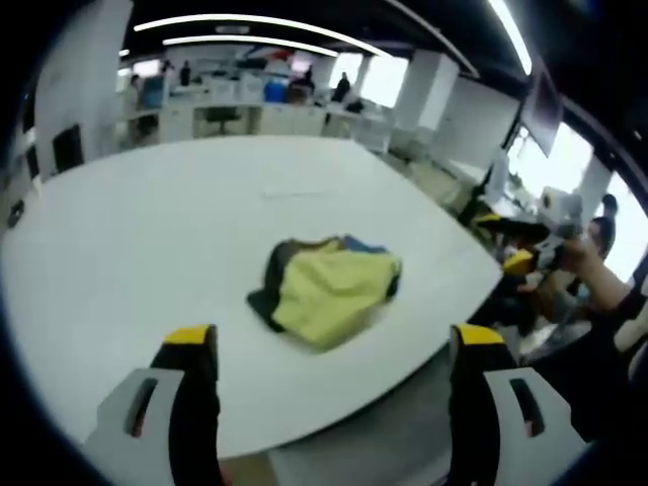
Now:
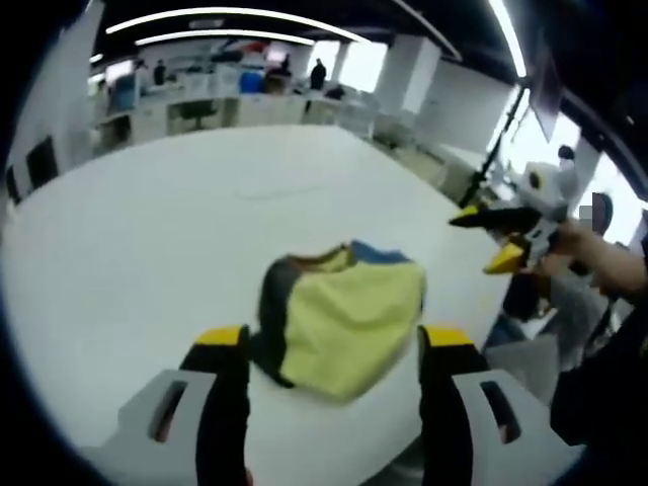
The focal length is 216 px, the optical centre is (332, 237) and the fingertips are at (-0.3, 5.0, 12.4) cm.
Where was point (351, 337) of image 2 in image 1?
[331, 299]
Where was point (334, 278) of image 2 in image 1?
[323, 257]
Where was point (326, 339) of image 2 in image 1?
[311, 298]
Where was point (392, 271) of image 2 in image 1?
[371, 258]
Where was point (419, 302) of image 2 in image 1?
[390, 281]
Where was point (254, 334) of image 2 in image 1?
[257, 291]
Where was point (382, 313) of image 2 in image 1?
[357, 285]
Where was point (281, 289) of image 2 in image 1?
[282, 259]
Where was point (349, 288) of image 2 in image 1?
[334, 264]
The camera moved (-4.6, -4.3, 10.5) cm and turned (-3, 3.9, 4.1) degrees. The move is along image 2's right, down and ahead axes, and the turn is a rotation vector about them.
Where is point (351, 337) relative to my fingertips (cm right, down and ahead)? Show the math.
In image 1: (331, 299)
Lens distortion: too large to triangulate
Estimated depth ~ 27.3 cm
Right of the camera ~ 2.7 cm
Down from the camera ~ 13.8 cm
From the fingertips = (right, down, depth) - fingertips = (2.7, 13.8, 27.3) - (-0.3, 5.0, 12.4) = (3.0, 8.8, 14.9) cm
Between the fingers? no
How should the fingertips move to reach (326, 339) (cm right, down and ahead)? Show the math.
In image 1: (311, 298)
Lens distortion: too large to triangulate
Estimated depth ~ 25.4 cm
Right of the camera ~ -0.7 cm
Down from the camera ~ 13.1 cm
From the fingertips = (right, down, depth) - fingertips = (-0.7, 13.1, 25.4) - (-0.3, 5.0, 12.4) = (-0.4, 8.1, 13.0) cm
Between the fingers? no
